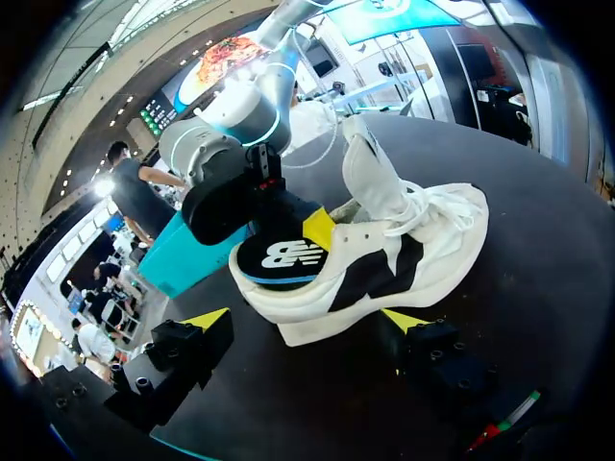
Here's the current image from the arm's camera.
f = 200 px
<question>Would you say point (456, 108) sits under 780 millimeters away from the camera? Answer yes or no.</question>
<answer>No</answer>
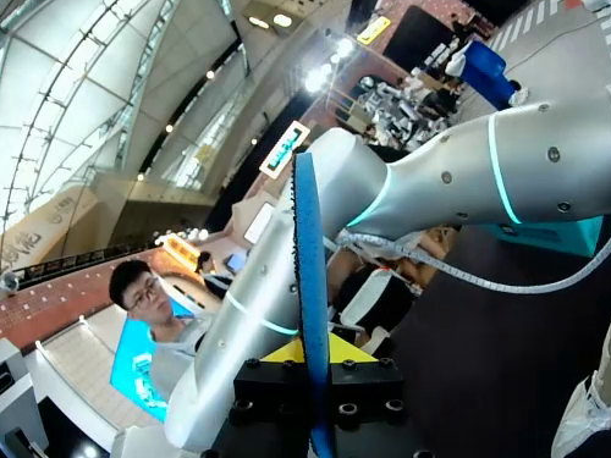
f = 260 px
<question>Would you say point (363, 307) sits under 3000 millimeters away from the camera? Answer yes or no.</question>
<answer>Yes</answer>
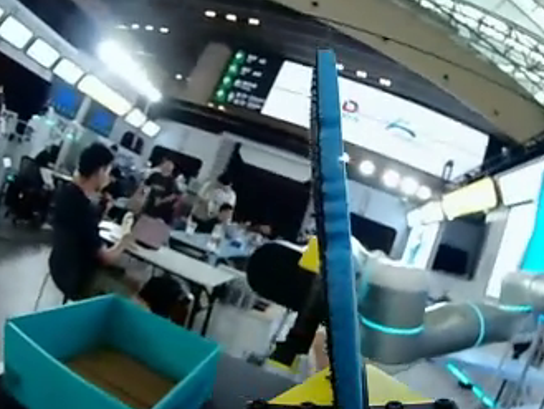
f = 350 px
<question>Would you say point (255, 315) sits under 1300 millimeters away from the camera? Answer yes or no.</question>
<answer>No</answer>
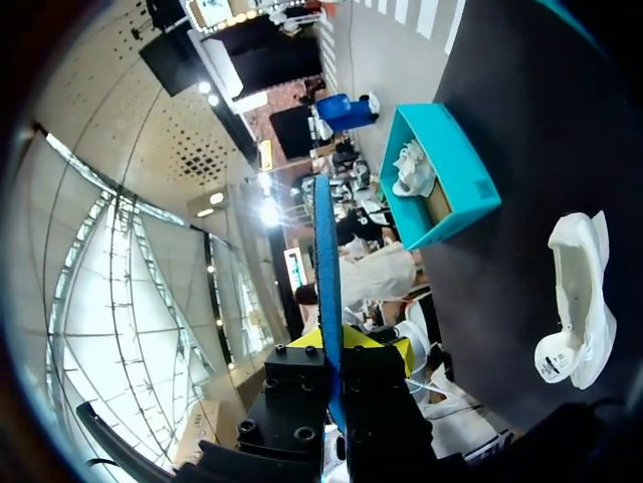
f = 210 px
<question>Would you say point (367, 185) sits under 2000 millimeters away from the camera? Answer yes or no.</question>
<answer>No</answer>
